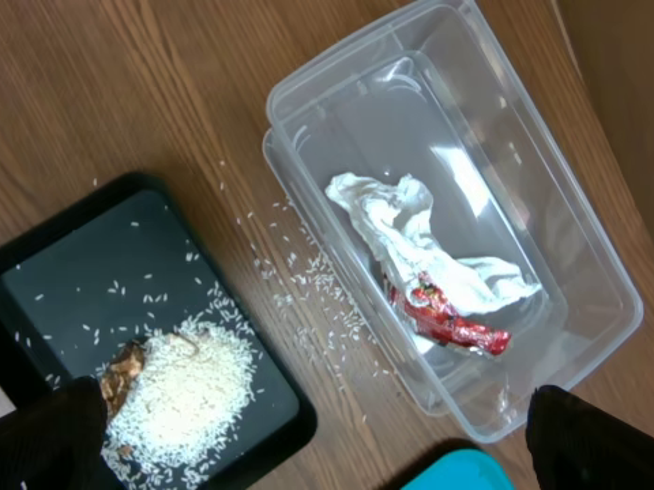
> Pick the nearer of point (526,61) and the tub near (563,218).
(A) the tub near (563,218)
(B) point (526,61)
A
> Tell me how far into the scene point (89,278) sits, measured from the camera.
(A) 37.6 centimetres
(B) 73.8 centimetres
A
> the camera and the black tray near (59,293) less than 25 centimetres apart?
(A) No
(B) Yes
A
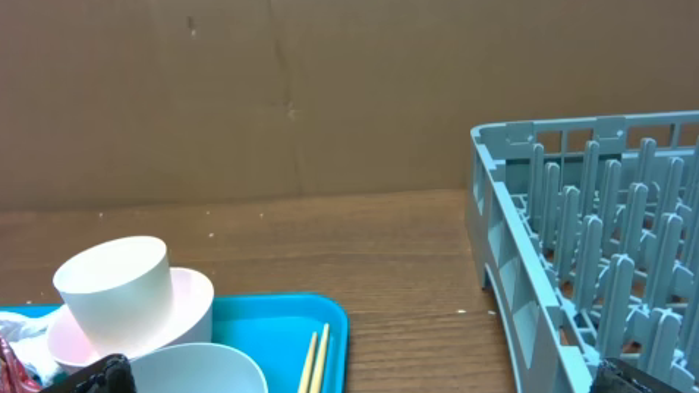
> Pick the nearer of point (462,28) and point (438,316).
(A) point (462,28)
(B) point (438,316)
B
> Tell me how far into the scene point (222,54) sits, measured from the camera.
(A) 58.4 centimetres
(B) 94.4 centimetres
A
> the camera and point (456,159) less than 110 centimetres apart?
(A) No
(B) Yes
B
